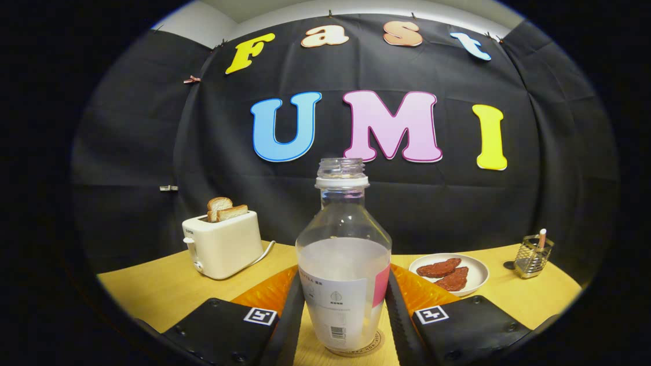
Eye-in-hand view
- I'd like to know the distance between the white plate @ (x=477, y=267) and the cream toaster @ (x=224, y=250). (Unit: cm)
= 59.1
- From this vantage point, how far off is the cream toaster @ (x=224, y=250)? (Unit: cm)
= 36.9
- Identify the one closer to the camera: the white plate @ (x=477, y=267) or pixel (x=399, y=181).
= white plate @ (x=477, y=267)
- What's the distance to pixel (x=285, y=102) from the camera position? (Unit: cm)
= 68.3
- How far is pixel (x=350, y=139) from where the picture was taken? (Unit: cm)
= 62.0
